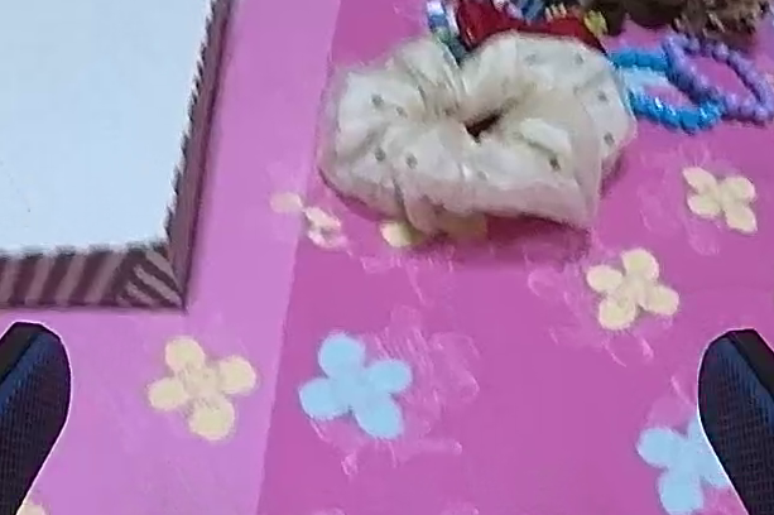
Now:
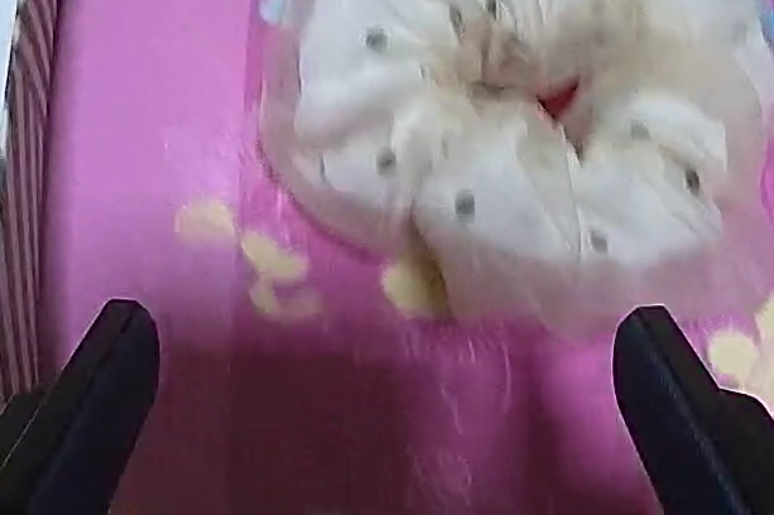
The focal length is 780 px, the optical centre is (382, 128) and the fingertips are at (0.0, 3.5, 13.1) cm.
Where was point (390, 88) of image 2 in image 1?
[383, 122]
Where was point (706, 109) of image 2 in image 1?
[560, 126]
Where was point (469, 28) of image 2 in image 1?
[428, 95]
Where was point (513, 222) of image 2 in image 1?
[434, 165]
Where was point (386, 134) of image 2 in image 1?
[380, 142]
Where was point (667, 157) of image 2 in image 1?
[535, 148]
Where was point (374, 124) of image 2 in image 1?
[375, 140]
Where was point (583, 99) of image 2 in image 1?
[494, 126]
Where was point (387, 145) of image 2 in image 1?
[380, 147]
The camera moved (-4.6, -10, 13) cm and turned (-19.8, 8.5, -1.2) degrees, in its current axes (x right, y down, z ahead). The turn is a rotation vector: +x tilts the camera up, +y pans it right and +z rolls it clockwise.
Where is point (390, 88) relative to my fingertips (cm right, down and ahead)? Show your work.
In image 1: (383, 122)
Lens distortion: small
Without the rotation = (383, 122) rotated by (19.8, -8.5, 1.2) degrees = (265, -163)
Shift in y = -163 - 88 = -251 px
Pixels from centre = -163 - 128 = -291 px
Depth = (focal length * move down - pixels from centre * move ahead) / shift = (780 * (-10) - (-291) * 13) / (-251) = (-7800 - (-3783)) / (-251) = -4017 / (-251) = 16.0 cm
Right of the camera = (x - centre x) * depth / focal length = (390 - 382) * 16.0 / 780 = 0.2 cm
Down from the camera = (y - centre y) * depth / focal length = (88 - 128) * 16.0 / 780 = -0.8 cm
From the fingertips = (right, down, depth) - fingertips = (0.2, -0.8, 16.0) - (0.0, 3.5, 13.1) = (0.2, -4.3, 2.9) cm
Between the fingers? no
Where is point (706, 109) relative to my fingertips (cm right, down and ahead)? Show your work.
In image 1: (560, 126)
Lens distortion: significant, but it mostly cancels in the depth
Without the rotation = (560, 126) rotated by (19.8, -8.5, 1.2) degrees = (450, -149)
Shift in y = -149 - 109 = -258 px
Pixels from centre = -149 - 128 = -277 px
Depth = (focal length * move down - pixels from centre * move ahead) / shift = (780 * (-10) - (-277) * 13) / (-258) = (-7800 - (-3601)) / (-258) = -4199 / (-258) = 16.3 cm
Right of the camera ~ 7.2 cm
Down from the camera ~ -0.4 cm
From the fingertips = (right, down, depth) - fingertips = (7.2, -0.4, 16.3) - (0.0, 3.5, 13.1) = (7.2, -3.9, 3.2) cm
Between the fingers? no
